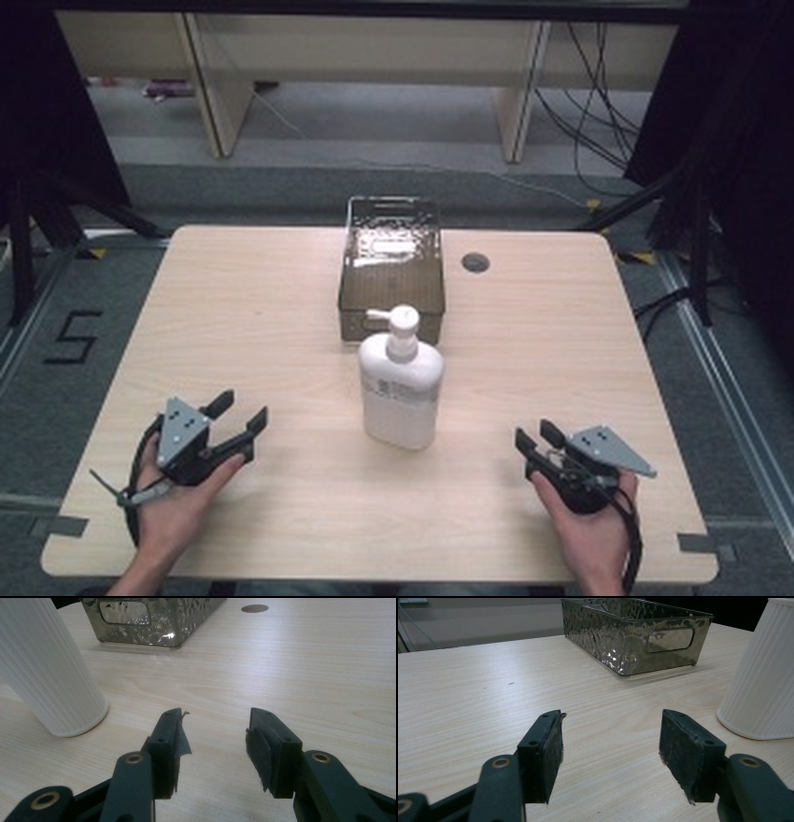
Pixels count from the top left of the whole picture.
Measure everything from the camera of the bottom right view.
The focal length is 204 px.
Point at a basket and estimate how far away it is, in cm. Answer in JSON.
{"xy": [632, 633], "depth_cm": 26.2}
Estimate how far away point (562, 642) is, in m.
0.446
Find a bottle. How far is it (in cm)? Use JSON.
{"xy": [764, 677], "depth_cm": 18.4}
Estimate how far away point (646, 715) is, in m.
0.242
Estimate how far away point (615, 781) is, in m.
0.169
